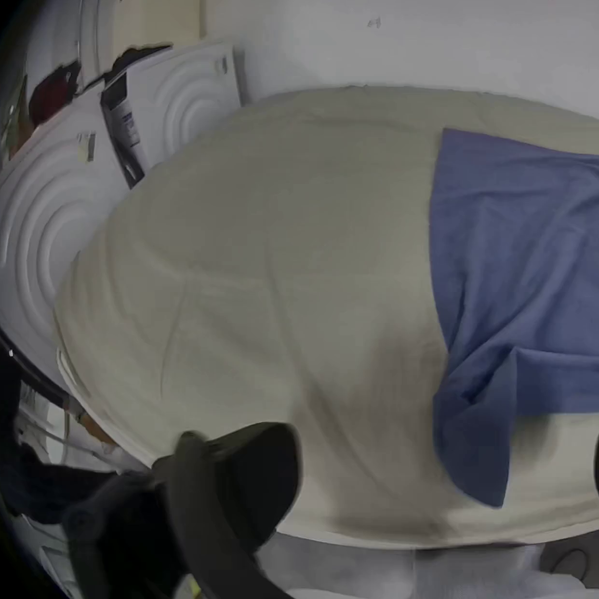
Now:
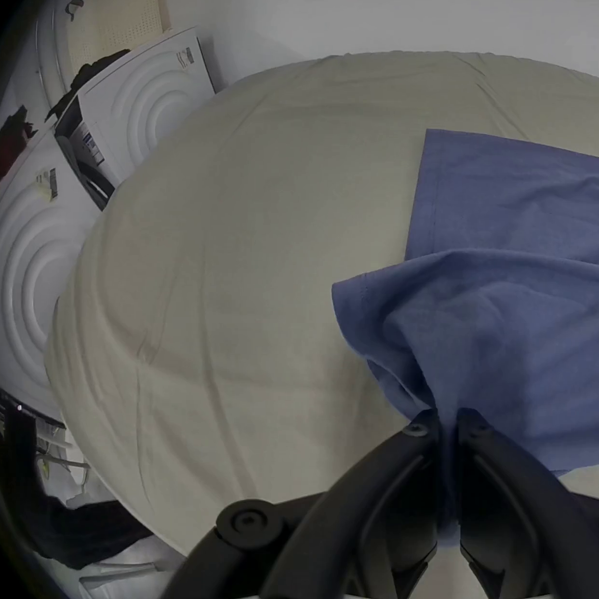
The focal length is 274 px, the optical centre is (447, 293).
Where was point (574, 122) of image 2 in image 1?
[564, 146]
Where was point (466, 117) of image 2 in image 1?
[477, 139]
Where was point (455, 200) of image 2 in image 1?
[478, 192]
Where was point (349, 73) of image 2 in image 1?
[367, 101]
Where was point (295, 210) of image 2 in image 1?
[343, 191]
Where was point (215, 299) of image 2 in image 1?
[266, 250]
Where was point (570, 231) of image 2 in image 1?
[568, 216]
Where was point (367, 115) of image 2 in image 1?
[394, 132]
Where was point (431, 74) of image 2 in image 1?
[441, 106]
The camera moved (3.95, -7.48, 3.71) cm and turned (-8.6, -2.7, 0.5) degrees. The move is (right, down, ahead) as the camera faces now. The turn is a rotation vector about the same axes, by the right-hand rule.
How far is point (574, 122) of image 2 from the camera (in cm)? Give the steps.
Same point in image 1: (564, 146)
Lens distortion: too large to triangulate
Depth ≈ 35.9 cm
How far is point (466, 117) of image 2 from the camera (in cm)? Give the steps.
Same point in image 1: (477, 139)
Lens distortion: too large to triangulate
Depth ≈ 33.1 cm
